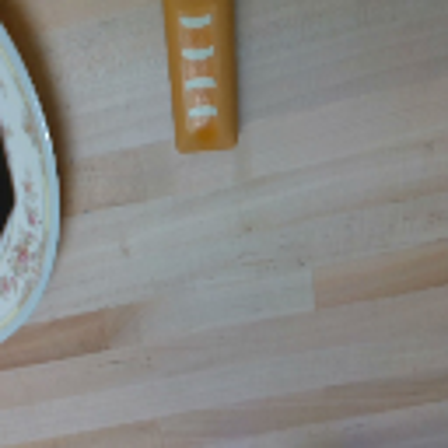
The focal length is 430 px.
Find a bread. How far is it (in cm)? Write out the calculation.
Pixel: (204, 75)
Endpoints: (172, 77), (235, 73)
Size in pixels = √((235 - 172)² + (77 - 73)²) = 63 px
Physical size ≈ 4.5 cm
Distance = focal length × physical size / size in pixels = 430 × 4.5 / 63 = 30.7 cm
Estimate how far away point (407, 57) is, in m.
0.324
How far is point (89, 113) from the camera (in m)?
0.339
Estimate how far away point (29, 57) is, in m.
0.328
